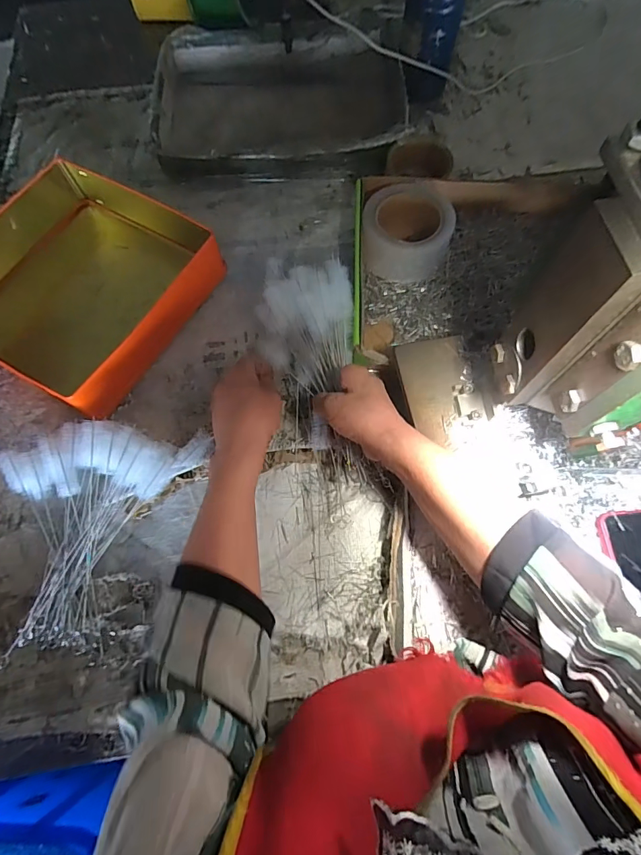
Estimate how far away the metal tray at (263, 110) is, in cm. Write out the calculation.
Edge pixels: (151, 101), (408, 106)
Real span ≈ 38.6 cm
Span in pixels = sqrt((408 - 151)^2 + (106 - 101)^2) = 257 px
Focal length ≈ 420 px
Depth = focal length * real span / span in pixels = 420 * 38.6 / 257 = 63.1 cm
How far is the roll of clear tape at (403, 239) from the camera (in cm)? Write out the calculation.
Edge pixels: (408, 183), (408, 284)
Real span ≈ 12.6 cm
Span in pixels = 284 - 183 = 101 px
Depth = focal length * real span / span in pixels = 420 * 12.6 / 101 = 52.4 cm
